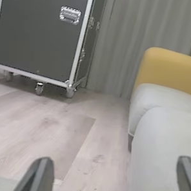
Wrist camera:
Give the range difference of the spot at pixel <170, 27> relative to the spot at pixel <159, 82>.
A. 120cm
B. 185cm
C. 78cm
C

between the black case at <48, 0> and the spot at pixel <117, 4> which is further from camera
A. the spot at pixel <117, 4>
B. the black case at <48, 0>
A

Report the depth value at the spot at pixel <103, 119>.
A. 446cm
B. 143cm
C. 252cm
C

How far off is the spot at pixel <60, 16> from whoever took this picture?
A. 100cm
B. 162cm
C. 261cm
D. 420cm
C

